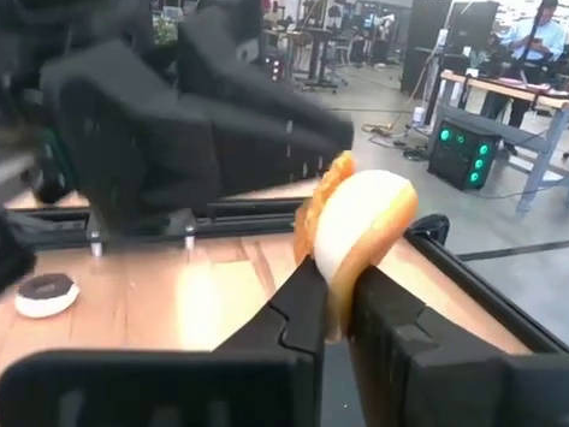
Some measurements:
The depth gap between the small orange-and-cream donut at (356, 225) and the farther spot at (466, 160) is 120.8 inches.
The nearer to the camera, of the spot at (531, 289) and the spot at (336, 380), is the spot at (336, 380).
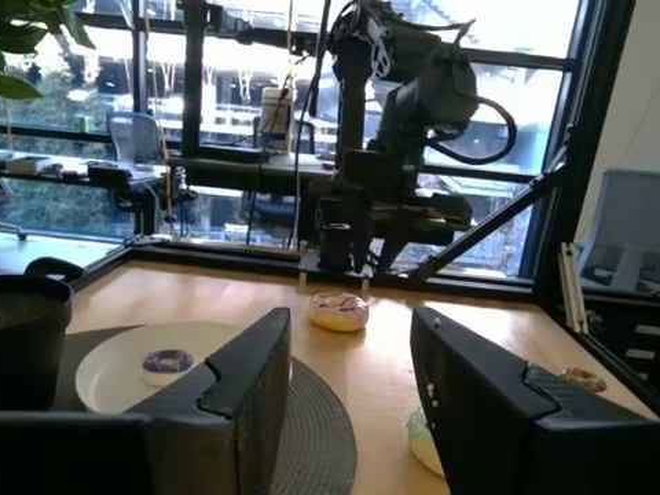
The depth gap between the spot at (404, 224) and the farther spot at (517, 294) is 12.3 inches.
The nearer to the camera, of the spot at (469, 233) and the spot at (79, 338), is the spot at (79, 338).
